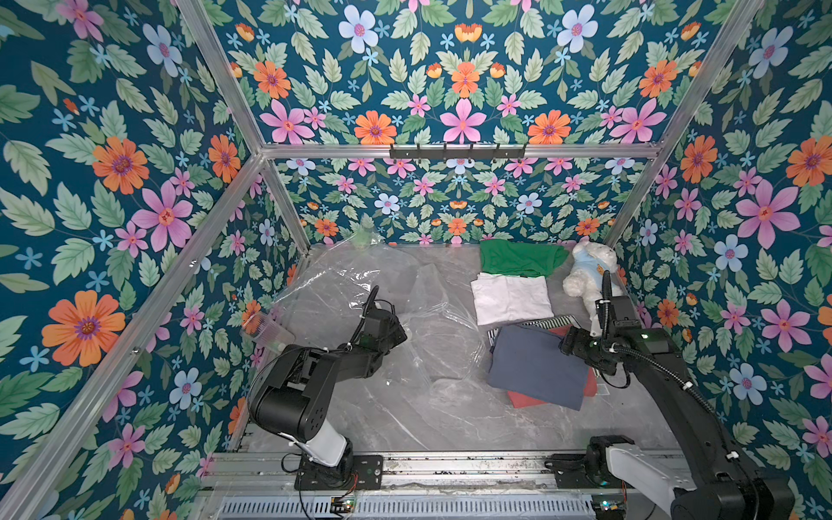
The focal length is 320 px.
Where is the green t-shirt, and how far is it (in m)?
(505, 257), 1.176 m
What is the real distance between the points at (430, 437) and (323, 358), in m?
0.440
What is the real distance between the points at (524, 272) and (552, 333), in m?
0.292
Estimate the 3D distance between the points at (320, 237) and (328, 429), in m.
0.825
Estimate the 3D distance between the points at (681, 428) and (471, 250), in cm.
85.5
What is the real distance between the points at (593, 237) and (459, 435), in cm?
89.5
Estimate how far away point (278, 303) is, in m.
1.076
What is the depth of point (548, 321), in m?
0.946
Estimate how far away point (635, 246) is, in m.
1.105
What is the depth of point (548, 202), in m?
1.120
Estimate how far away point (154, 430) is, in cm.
62.9
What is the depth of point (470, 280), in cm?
110.9
